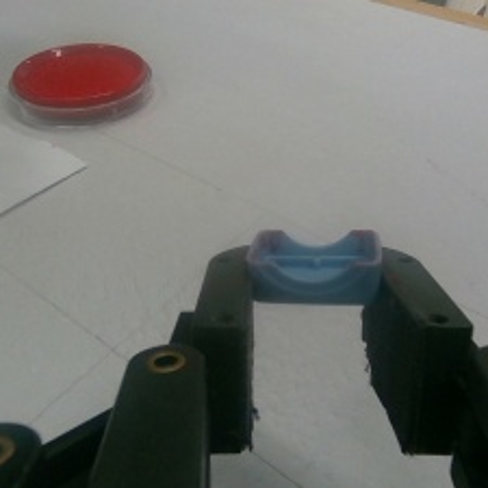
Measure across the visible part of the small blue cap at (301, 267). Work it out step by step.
Actual size ≈ 2.2 cm
Edges: (250, 267), (380, 267)
Size in pixels = 380 − 250 = 130 px
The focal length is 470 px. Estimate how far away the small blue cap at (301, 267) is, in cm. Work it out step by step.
Distance = focal length × actual size ÷ size in pixels = 470 × 2.2 ÷ 130 = 8.0 cm
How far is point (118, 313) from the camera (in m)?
0.17
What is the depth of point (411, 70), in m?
0.33
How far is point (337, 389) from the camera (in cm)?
15.3
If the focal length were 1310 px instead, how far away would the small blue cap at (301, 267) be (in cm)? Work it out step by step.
Distance = focal length × actual size ÷ size in pixels = 1310 × 2.2 ÷ 130 = 22.2 cm
